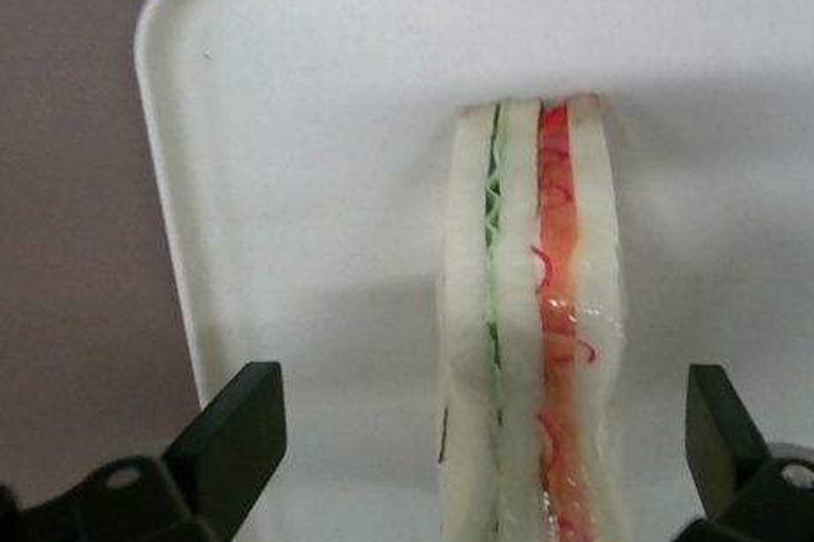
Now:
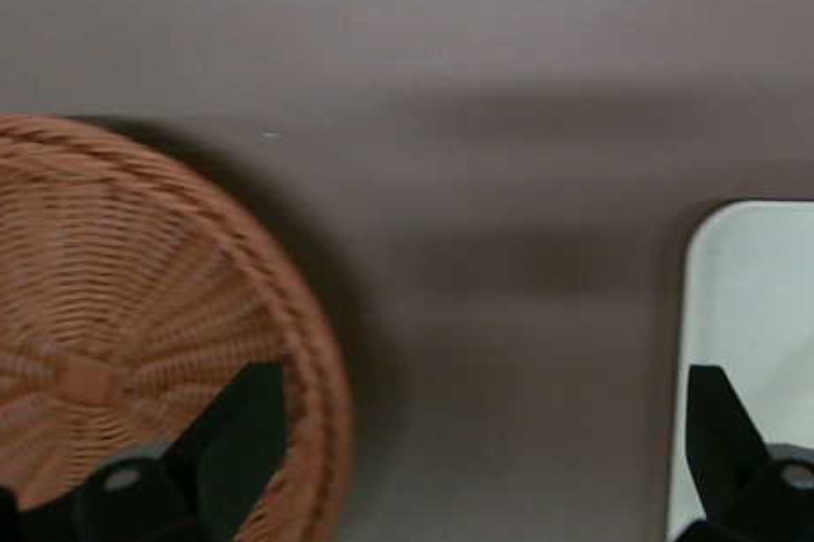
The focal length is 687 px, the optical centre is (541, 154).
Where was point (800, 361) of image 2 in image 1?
[386, 229]
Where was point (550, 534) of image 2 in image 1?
hidden
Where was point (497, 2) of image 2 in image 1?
out of view
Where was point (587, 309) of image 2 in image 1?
[24, 174]
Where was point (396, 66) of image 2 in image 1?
out of view
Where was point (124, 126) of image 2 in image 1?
out of view
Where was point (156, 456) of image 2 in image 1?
on the gripper
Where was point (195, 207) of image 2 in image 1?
out of view
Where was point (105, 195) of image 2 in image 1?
out of view
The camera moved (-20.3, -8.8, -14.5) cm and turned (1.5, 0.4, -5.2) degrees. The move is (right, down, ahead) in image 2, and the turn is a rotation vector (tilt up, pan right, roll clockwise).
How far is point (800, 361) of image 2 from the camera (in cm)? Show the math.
Same point in image 1: (386, 229)
Lens distortion: small
Without the rotation = (386, 229) rotated by (-1.5, -0.4, 5.2) degrees = (373, 233)
Shift in x = 373 - 800 = -427 px
Pixels from centre = 373 - 541 = -168 px
Depth = (focal length * move right - pixels from centre * move ahead) / shift = (687 * (-20.3) - (-168) * (-14.5)) / (-427) = (-13946.1 - 2436) / (-427) = -16382.1 / (-427) = 38.4 cm
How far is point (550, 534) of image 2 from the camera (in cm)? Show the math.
Same point in image 1: hidden, so can't triangulate
Estimated depth ~ 40.2 cm
